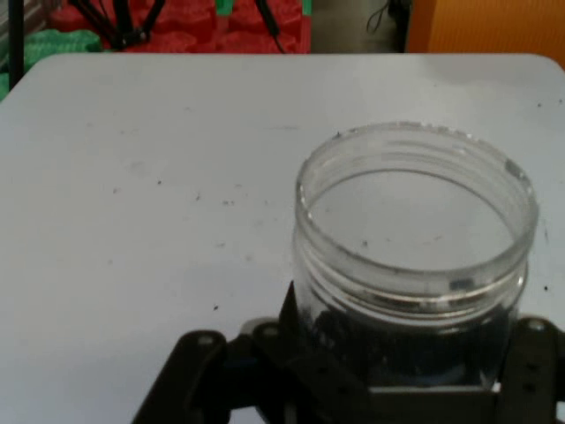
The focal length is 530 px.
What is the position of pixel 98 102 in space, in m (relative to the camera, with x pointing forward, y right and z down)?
(0.560, -0.192, -0.116)

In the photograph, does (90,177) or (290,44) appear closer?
(90,177)

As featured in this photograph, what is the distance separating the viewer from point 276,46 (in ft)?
2.49

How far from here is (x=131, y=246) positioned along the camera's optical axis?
15.26 inches

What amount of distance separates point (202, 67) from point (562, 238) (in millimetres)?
418

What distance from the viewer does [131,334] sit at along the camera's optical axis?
32.7cm

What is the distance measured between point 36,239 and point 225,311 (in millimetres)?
161

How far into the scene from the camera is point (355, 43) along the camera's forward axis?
198.0 cm

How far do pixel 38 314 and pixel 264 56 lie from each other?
41.0 cm

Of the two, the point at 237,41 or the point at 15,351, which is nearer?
the point at 15,351

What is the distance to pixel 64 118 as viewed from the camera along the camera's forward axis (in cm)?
53.4

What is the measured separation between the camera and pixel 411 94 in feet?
1.83

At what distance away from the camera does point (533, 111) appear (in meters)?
0.52

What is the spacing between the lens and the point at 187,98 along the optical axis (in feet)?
1.85

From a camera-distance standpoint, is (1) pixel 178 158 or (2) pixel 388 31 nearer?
(1) pixel 178 158

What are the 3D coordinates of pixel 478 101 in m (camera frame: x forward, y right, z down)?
(0.543, 0.198, -0.113)

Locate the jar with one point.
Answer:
[414,256]

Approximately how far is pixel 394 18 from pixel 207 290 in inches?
72.45
